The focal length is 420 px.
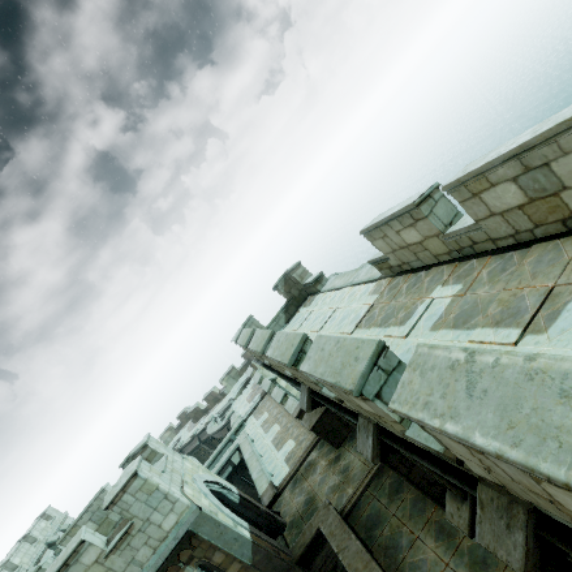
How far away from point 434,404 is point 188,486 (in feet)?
38.5

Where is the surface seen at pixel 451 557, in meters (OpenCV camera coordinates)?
(3.74, 6.12, 8.41)

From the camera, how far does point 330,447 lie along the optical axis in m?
16.7

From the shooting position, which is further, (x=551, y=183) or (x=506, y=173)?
(x=506, y=173)

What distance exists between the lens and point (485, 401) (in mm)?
2350

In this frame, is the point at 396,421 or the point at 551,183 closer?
the point at 396,421

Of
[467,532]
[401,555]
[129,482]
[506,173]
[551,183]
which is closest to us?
[551,183]

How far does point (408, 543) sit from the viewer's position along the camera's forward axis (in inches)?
382

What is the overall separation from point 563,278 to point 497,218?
158 cm

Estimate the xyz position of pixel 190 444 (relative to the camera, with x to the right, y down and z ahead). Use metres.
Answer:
(-9.71, 16.62, 42.79)

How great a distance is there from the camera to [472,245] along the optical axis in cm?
691

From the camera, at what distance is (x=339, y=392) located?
18.0 feet

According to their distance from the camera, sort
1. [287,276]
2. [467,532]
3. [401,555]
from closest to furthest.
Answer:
[467,532] < [401,555] < [287,276]

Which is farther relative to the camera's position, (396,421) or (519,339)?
(519,339)

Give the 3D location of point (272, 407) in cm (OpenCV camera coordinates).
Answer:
(-81, 844, 2821)

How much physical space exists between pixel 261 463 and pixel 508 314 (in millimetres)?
18695

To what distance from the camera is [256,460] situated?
21822mm

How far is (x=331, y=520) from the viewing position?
12.0 m

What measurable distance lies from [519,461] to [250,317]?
49.4 ft

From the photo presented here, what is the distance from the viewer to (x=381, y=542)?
34.5ft

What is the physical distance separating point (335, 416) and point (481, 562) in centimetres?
861

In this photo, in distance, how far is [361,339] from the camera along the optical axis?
464 centimetres

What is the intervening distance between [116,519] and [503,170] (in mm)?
15575
